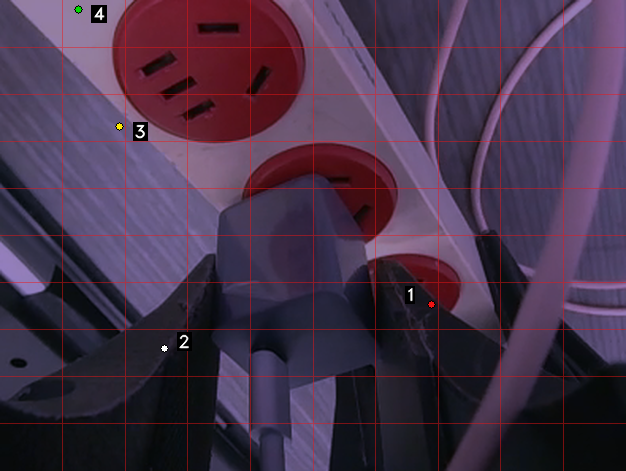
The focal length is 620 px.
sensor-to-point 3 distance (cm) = 18.3
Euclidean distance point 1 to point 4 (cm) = 8.4
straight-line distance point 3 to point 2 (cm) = 11.0
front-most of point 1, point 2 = point 2
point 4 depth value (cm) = 11.2
